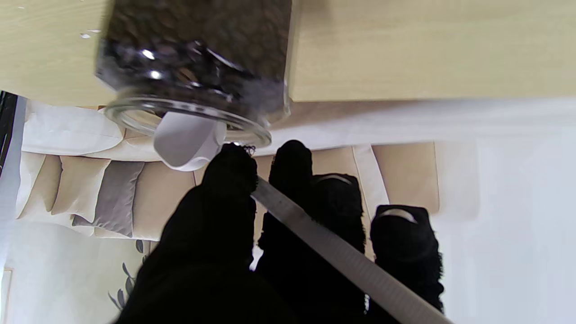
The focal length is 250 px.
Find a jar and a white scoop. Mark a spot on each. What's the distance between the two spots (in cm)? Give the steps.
Jar: at (192, 57), depth: about 10.4 cm
White scoop: at (189, 135), depth: about 12.8 cm
Offset across the image: about 3.2 cm
Depth offset = 12.8 - 10.4 = 2.4 cm
Straight-line distance = sqrt(offset across the image^2 + depth offset^2) = sqrt(3.2^2 + 2.4^2) = 4.0 cm
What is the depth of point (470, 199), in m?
0.340
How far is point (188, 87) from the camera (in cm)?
11.1
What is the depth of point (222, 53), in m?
0.106
